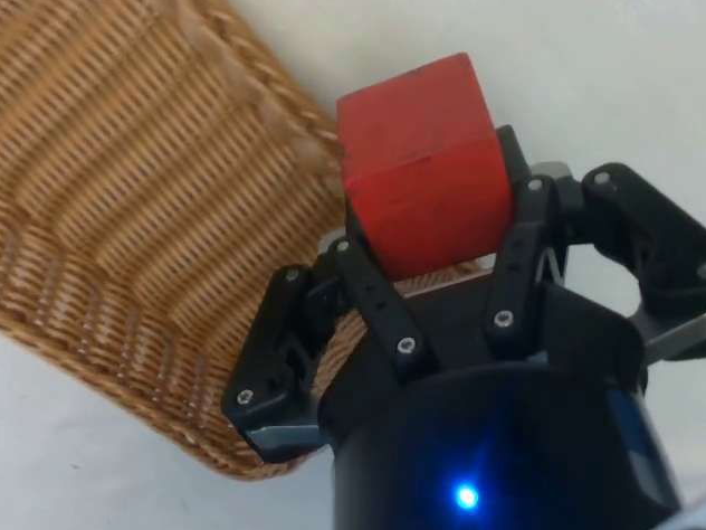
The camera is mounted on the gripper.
<question>Compute the depth of the point at 323,498 in camera coordinates. Use a full sentence.</question>
<answer>Measured from the camera, the point at 323,498 is 20.3 in away.</answer>
<question>Who is nearer to the camera, the point at 144,488 or the point at 79,126? Use a full sentence.</question>
<answer>In this photo, of the point at 144,488 and the point at 79,126, the one closer to the camera is the point at 79,126.</answer>
<question>Please report the distance between the lens and the point at 277,467. Use a full sentence.</question>
<answer>The scene depth at the point at 277,467 is 15.4 in.</answer>
<question>I need to know: is the point at 685,62 over 6.9 in from the camera? Yes or no?</question>
<answer>yes</answer>
<question>depth check: the point at 39,366 vs the point at 29,69, which is farther
Use a full sentence.</question>
<answer>From the camera's viewpoint, the farther of the point at 39,366 and the point at 29,69 is the point at 39,366.</answer>
